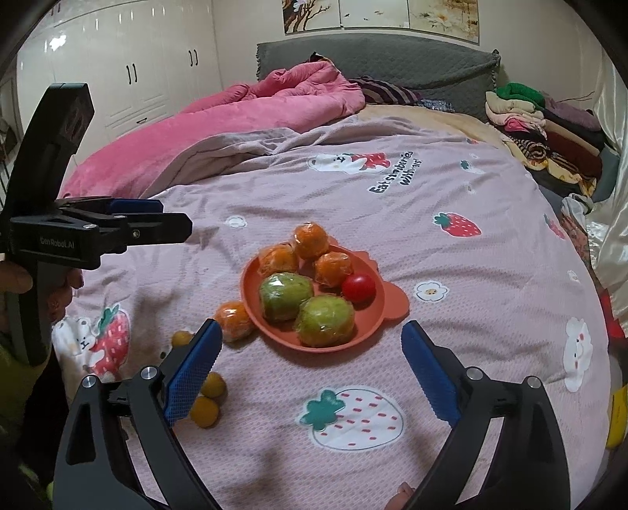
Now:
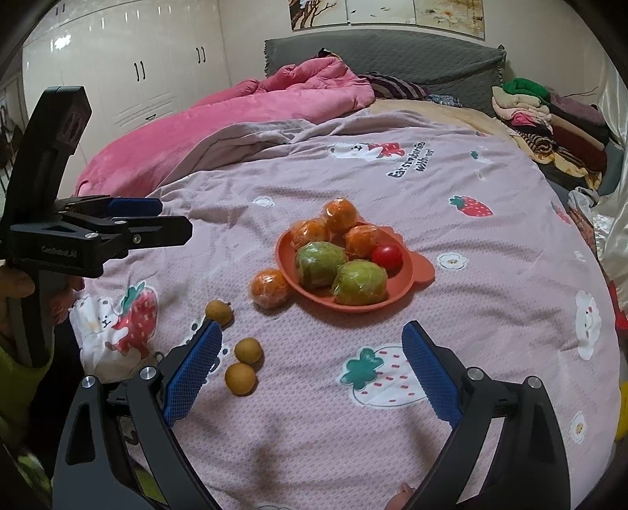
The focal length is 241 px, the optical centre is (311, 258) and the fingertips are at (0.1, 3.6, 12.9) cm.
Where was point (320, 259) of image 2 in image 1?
[283, 294]
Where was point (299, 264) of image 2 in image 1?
[261, 298]
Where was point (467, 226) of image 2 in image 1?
[451, 249]
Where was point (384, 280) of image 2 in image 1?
[349, 318]
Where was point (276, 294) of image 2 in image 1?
[238, 329]
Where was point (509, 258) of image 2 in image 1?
[495, 286]
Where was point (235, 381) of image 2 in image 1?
[198, 414]
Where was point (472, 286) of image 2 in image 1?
[451, 321]
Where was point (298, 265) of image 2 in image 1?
[260, 299]
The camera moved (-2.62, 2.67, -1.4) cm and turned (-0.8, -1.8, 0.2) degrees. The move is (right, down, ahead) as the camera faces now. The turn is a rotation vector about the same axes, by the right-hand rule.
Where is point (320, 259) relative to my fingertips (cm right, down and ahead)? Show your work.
In image 1: (283, 294)
Lens distortion: small
With the camera's turn undone = (283, 294) rotated by (0.8, 1.8, -0.2) degrees = (291, 291)
Shift in y = 291 - 259 = 32 px
Pixels from centre = 291 - 258 = 33 px
Depth = (focal length * move down - pixels from centre * move ahead) / shift = (241 * 2.67 - 33 * (-1.4)) / 32 = (643.47 - (-46.2)) / 32 = 689.67 / 32 = 21.6 cm
Right of the camera = (x - centre x) * depth / focal length = (320 - 311) * 21.6 / 241 = 0.8 cm
Down from the camera = (y - centre y) * depth / focal length = (259 - 258) * 21.6 / 241 = 0.1 cm
From the fingertips = (right, down, depth) - fingertips = (0.8, 0.1, 21.6) - (0.1, 3.6, 12.9) = (0.7, -3.5, 8.7) cm
Between the fingers? no
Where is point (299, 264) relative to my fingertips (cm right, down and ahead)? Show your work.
In image 1: (261, 298)
Lens distortion: small
With the camera's turn undone = (261, 298) rotated by (0.8, 1.8, -0.2) degrees = (269, 294)
Shift in x = 269 - 299 = -30 px
Pixels from centre = 269 - 311 = -42 px
Depth = (focal length * move right - pixels from centre * move ahead) / shift = (241 * (-2.62) - (-42) * (-1.4)) / (-30) = (-631.42 - 58.8) / (-30) = -690.22 / (-30) = 23.0 cm
Right of the camera = (x - centre x) * depth / focal length = (299 - 311) * 23.0 / 241 = -1.1 cm
Down from the camera = (y - centre y) * depth / focal length = (264 - 258) * 23.0 / 241 = 0.6 cm
From the fingertips = (right, down, depth) - fingertips = (-1.1, 0.6, 23.0) - (0.1, 3.6, 12.9) = (-1.2, -3.0, 10.1) cm
Between the fingers? no
